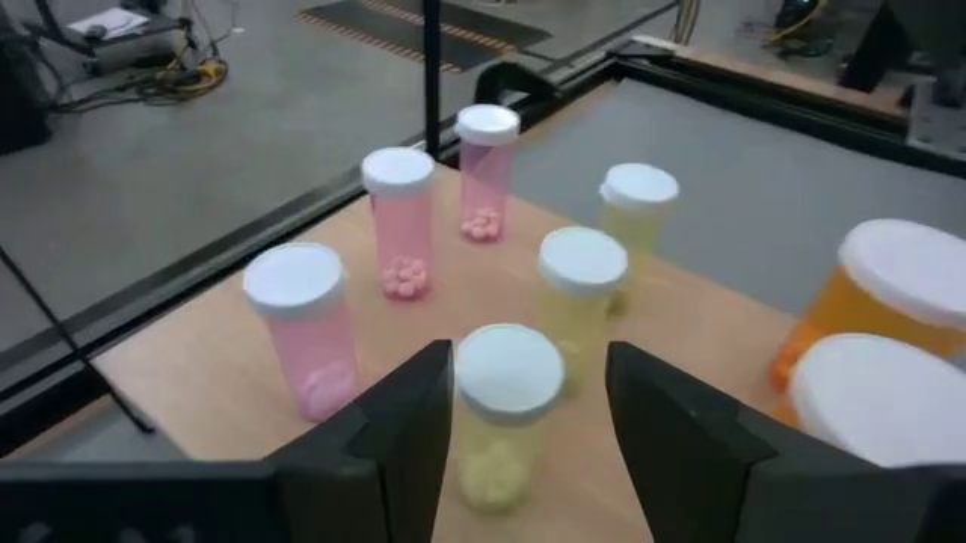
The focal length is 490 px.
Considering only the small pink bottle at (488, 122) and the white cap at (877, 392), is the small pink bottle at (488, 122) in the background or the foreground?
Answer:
The background.
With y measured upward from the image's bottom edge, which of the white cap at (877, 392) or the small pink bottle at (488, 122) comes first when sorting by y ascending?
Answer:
The white cap.
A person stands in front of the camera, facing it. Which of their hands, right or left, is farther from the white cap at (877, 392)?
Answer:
Right.
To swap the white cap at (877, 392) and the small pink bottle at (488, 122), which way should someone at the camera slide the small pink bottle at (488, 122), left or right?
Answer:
Right.
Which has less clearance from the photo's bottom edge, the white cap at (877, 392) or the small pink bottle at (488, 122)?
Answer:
The white cap.
